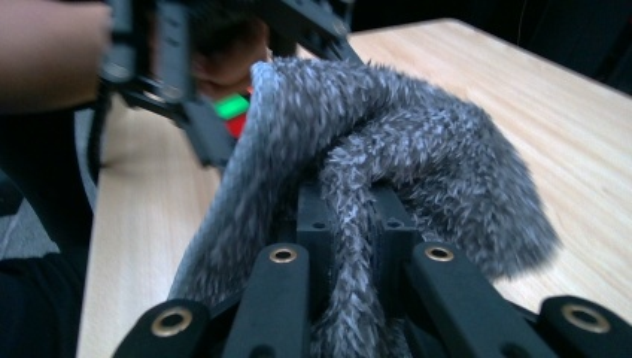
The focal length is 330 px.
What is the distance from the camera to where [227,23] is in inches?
6.60

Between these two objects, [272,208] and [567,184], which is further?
[567,184]

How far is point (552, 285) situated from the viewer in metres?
0.219

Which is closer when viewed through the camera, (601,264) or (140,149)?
(601,264)

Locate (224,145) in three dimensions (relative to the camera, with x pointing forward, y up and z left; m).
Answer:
(0.117, 0.012, 0.033)

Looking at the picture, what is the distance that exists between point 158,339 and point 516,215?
9.8 cm

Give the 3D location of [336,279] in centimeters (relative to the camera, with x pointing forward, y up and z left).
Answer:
(7.5, -2.3, -0.5)

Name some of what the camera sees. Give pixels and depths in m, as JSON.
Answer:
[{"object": "cloth", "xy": [403, 157], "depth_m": 0.086}]

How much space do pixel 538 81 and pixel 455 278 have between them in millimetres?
480

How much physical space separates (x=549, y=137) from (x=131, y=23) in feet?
1.257

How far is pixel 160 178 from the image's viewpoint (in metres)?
0.300

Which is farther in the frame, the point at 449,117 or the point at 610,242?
the point at 610,242

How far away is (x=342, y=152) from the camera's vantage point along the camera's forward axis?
8.5cm

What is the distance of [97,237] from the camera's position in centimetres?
25.1

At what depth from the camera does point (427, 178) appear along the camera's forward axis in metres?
0.094

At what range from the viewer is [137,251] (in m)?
0.242

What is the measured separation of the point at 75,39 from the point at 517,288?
1.236 feet

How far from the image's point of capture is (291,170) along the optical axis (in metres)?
0.084
